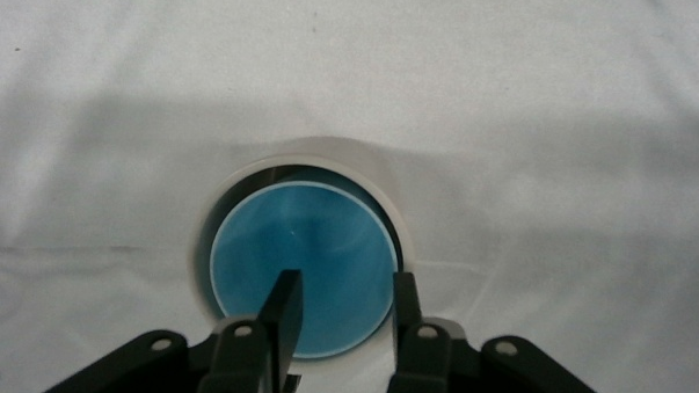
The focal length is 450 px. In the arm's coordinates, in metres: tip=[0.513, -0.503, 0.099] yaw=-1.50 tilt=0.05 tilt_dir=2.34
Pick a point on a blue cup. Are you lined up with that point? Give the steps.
Blue cup: pixel (313, 222)
Spot straight below the gripper: (354, 271)
Error right in the picture ≈ -0.020 m
Error up in the picture ≈ 0.017 m
Picture right, in the arm's axes = (cos(yaw), sin(yaw)) = (cos(-1.50), sin(-1.50)) = (0.071, -0.997)
Picture up, in the arm's axes = (-sin(yaw), cos(yaw)) = (0.997, 0.071)
Move = error right × picture right + error up × picture up = -0.020 × (0.071, -0.997) + 0.017 × (0.997, 0.071) = (0.016, 0.021) m
New position = tip + move = (0.513, -0.503) + (0.016, 0.021) = (0.529, -0.482) m
Distance to move = √(0.016² + 0.021²) = 0.026 m
Lined up (within 0.02 m)? 0.026 ≥ 0.02, so no
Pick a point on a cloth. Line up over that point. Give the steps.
Cloth: pixel (516, 24)
Spot straight below the gripper: (354, 271)
Error right in the picture ≈ 0.088 m
Error up in the picture ≈ 0.112 m
Picture right, in the arm's axes = (cos(yaw), sin(yaw)) = (cos(-1.50), sin(-1.50)) = (0.071, -0.997)
Picture up, in the arm's axes = (-sin(yaw), cos(yaw)) = (0.997, 0.071)
Move = error right × picture right + error up × picture up = 0.088 × (0.071, -0.997) + 0.112 × (0.997, 0.071) = (0.118, -0.080) m
New position = tip + move = (0.513, -0.503) + (0.118, -0.080) = (0.631, -0.583) m
Distance to move = √(0.118² + (-0.080)²) = 0.143 m
Lined up to begin with (within 0.02 m)? 0.143 ≥ 0.02, so no
